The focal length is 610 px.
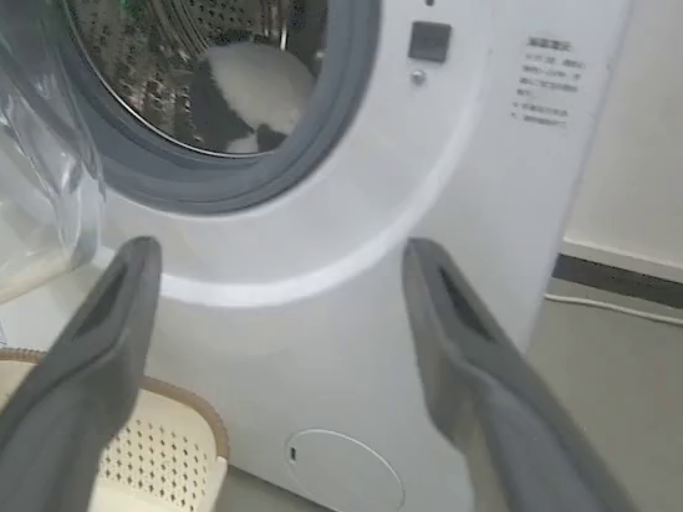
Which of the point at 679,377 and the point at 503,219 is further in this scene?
the point at 679,377

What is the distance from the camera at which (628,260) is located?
0.937 metres

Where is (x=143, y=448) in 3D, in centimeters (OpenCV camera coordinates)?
(-19.4, 18.8, 58.3)

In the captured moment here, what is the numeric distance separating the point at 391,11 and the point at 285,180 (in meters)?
0.143

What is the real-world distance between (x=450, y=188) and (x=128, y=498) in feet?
1.510

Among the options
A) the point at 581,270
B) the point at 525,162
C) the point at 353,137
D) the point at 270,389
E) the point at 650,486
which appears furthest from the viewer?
the point at 581,270

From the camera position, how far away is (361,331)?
46.5 cm

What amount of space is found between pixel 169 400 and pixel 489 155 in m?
0.361

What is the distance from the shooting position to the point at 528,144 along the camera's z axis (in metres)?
0.350

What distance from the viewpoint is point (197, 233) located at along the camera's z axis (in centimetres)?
49.5

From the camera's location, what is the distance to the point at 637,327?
36.09 inches

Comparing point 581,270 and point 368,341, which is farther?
point 581,270

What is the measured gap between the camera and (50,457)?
6.7 cm

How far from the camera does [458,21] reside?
34.5 centimetres

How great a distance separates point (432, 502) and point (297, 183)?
300 millimetres

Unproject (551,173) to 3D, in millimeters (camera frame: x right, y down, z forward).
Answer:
(116, -47, 354)

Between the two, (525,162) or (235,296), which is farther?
(235,296)

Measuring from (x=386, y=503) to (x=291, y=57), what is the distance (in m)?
0.475

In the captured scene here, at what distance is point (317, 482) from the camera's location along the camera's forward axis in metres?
0.588

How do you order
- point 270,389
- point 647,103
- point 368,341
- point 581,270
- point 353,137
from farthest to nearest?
point 581,270, point 647,103, point 270,389, point 368,341, point 353,137

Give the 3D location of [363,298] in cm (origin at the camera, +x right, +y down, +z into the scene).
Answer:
(1.4, 3.1, 44.7)

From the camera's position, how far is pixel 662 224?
2.940 feet

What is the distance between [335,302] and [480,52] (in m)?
0.205
